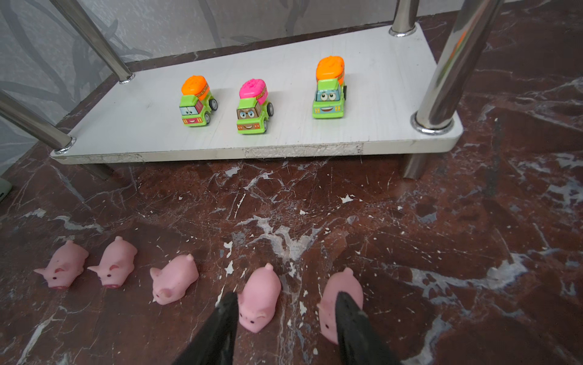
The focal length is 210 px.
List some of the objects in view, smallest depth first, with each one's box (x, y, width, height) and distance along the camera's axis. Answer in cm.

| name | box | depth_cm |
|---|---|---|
| pink pig toy | [317, 267, 46, 78] | 16.3 |
| pink pig toy | [238, 263, 43, 70] | 16.8 |
| green toy truck | [312, 56, 34, 63] | 19.0 |
| pink pig toy | [150, 254, 49, 51] | 19.5 |
| green toy truck | [237, 79, 37, 55] | 19.7 |
| white shelf rack | [51, 24, 412, 140] | 21.8 |
| pink pig toy | [87, 236, 50, 52] | 21.9 |
| green toy truck | [180, 75, 38, 52] | 22.9 |
| pink pig toy | [34, 240, 55, 49] | 23.9 |

